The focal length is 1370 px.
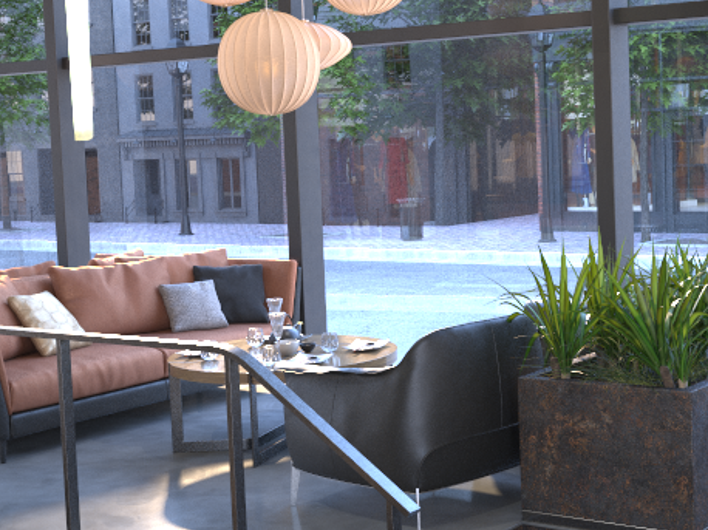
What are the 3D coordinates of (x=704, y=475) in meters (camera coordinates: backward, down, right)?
(-4.72, 0.73, 1.22)

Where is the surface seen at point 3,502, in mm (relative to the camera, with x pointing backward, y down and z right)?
(-5794, 976, -1431)

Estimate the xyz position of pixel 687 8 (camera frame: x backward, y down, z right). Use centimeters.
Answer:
(-646, -123, 160)

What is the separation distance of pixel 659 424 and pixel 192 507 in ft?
6.37

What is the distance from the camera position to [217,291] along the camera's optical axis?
792cm

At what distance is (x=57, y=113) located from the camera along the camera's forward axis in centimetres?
929

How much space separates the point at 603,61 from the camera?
6714mm

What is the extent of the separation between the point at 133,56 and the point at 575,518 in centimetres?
502

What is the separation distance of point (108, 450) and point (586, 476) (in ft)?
8.71

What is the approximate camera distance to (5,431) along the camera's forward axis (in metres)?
6.48

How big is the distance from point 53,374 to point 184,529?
1698 mm

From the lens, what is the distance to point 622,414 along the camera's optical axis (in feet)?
15.8

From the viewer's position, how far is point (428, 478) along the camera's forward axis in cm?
499

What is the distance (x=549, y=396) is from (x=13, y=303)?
3176 millimetres

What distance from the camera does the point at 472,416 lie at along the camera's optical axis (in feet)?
16.7

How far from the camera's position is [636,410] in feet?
15.6

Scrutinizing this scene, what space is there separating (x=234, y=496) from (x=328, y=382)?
3.81 feet

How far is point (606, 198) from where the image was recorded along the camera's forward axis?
6.78m
